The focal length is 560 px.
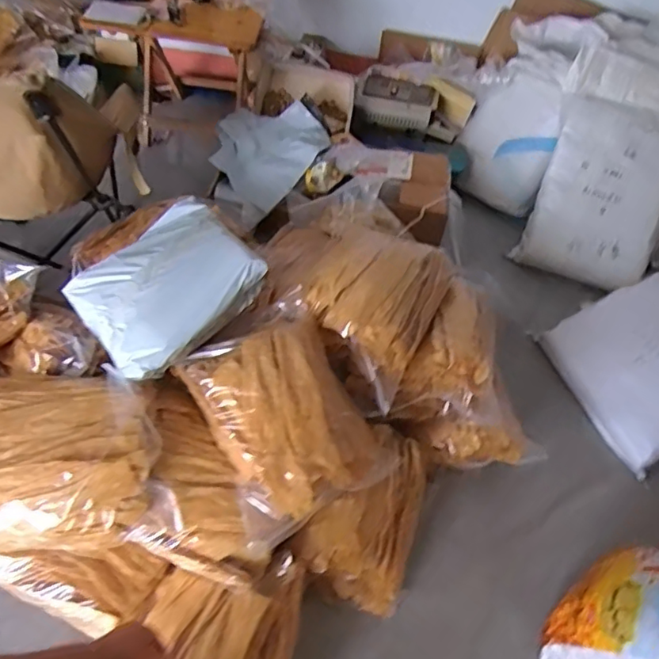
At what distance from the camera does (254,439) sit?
1.134 metres

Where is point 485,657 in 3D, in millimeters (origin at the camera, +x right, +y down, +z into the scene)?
(339, 713, 1221)

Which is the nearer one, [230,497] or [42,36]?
[230,497]

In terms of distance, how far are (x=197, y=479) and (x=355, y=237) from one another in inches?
29.54

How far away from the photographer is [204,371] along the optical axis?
1.198 meters

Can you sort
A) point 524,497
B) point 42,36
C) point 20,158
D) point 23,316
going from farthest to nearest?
point 42,36 → point 524,497 → point 23,316 → point 20,158

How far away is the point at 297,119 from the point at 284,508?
127.2 centimetres

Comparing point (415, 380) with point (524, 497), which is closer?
point (415, 380)

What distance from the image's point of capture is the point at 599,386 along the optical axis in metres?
1.609

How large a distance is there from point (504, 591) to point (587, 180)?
1.240 metres

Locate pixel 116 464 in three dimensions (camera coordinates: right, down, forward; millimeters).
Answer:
(-407, 259, 1073)

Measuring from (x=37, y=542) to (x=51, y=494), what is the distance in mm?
111

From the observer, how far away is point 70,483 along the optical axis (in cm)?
106.2

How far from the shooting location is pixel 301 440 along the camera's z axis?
3.682 ft

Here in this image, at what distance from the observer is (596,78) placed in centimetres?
177.2

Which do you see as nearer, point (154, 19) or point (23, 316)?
point (23, 316)

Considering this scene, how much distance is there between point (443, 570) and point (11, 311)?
3.888 ft

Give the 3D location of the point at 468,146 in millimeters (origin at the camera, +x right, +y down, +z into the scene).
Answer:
(521, -687, 2099)

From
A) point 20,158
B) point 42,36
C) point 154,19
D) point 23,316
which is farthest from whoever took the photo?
point 42,36

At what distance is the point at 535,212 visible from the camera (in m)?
1.889

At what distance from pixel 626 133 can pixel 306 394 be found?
1316 mm

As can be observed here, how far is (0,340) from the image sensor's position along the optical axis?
1.313 m

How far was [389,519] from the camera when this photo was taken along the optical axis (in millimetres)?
1252
